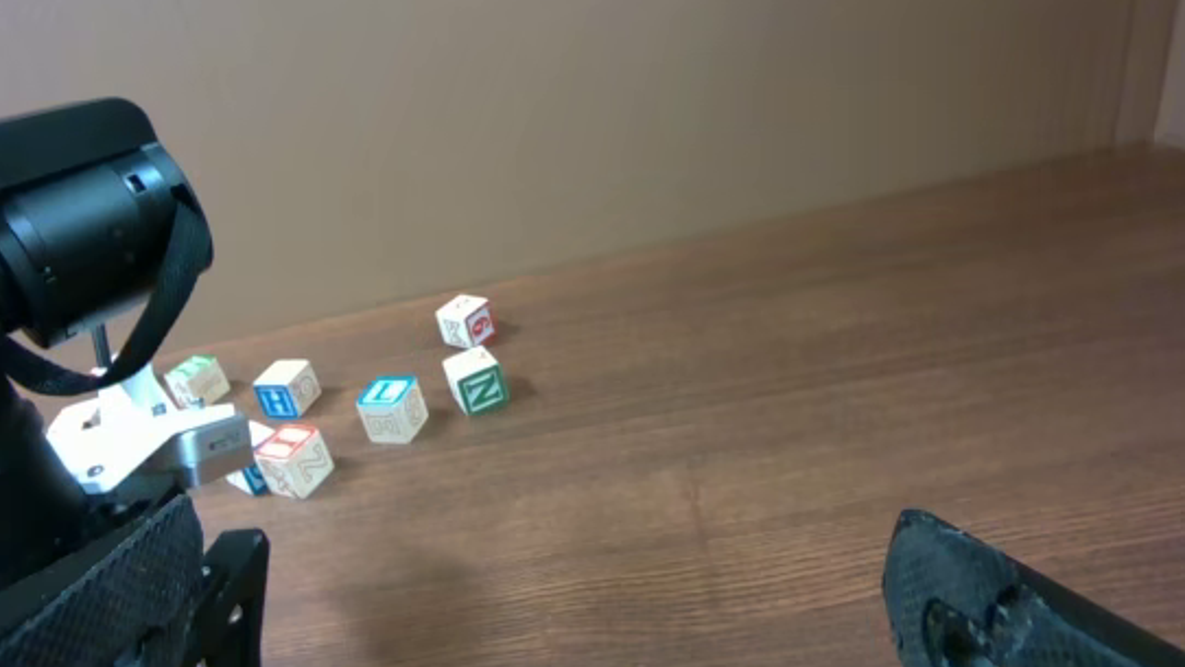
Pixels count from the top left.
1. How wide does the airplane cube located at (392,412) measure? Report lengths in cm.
About 4cm.
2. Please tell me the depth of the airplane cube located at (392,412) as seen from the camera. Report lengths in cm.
Roughly 44cm.
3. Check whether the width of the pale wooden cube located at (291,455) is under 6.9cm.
yes
